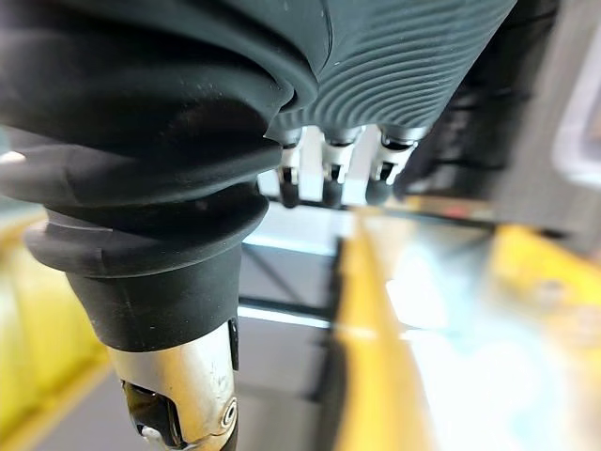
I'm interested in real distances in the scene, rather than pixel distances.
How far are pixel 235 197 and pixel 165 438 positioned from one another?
3.08 inches

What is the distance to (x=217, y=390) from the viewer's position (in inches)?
3.48

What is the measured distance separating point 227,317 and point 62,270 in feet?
0.137

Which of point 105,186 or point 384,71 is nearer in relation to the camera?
point 105,186

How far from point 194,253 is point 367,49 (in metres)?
0.059

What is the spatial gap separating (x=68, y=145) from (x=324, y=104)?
2.60 inches

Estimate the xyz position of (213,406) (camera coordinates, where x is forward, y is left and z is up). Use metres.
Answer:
(0.088, 0.025, -0.053)

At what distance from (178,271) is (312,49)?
56mm

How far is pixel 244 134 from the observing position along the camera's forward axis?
0.062 m

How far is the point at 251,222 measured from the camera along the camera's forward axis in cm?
7.0

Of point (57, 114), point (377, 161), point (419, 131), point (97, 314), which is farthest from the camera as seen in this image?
point (377, 161)

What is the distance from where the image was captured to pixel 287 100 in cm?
6.7

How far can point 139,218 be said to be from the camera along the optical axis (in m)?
0.059

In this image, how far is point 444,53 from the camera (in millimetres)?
68

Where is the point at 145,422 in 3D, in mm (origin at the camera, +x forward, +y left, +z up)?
(85, 45, -56)

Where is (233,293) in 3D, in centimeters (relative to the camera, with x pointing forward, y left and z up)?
(8.3, 1.8, -1.7)

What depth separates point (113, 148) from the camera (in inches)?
1.98

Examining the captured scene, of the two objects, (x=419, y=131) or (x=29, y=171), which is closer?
(x=29, y=171)

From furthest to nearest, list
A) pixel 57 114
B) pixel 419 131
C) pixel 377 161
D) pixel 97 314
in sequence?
pixel 377 161, pixel 419 131, pixel 97 314, pixel 57 114

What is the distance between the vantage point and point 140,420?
8.5 centimetres

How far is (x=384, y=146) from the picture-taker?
14.4 centimetres

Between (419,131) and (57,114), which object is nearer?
(57,114)

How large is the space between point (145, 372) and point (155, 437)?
2.7 cm
